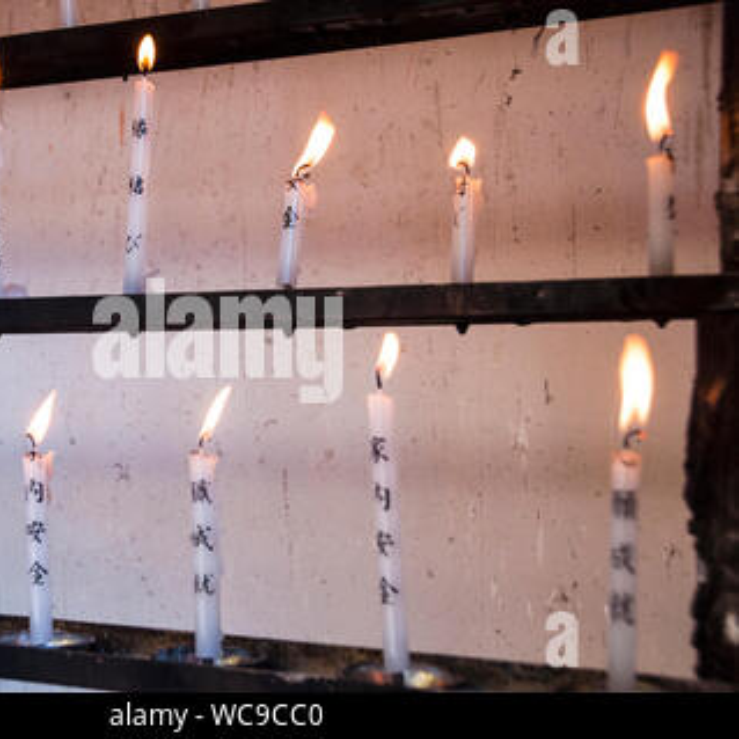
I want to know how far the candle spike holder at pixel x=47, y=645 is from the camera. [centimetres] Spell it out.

Seventy centimetres

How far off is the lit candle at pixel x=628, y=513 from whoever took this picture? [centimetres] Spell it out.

Sixty-two centimetres

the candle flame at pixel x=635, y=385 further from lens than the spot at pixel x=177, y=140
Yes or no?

No

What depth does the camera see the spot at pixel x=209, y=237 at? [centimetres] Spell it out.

Eighty-five centimetres

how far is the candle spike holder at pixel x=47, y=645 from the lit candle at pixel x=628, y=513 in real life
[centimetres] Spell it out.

Twenty-six centimetres

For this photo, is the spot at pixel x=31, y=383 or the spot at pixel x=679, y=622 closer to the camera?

The spot at pixel x=679, y=622

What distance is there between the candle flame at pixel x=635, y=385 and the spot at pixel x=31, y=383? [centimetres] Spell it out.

Thirty-seven centimetres

